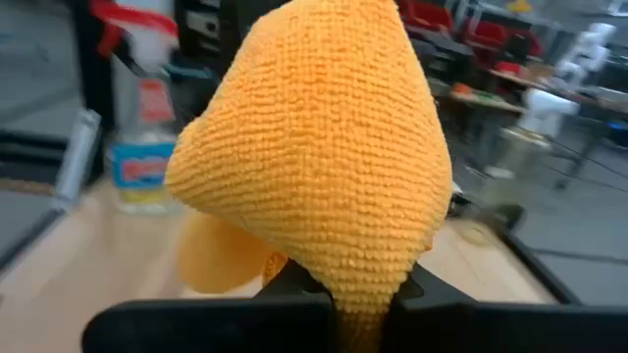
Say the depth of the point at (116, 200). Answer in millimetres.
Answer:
430 mm
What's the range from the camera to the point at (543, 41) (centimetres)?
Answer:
362.9 cm
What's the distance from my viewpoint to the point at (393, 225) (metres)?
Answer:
0.070 m
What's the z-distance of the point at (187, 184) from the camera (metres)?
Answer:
0.082 m
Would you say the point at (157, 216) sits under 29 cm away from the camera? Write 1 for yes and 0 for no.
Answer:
0
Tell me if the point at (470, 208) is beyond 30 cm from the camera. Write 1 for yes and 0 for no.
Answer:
1
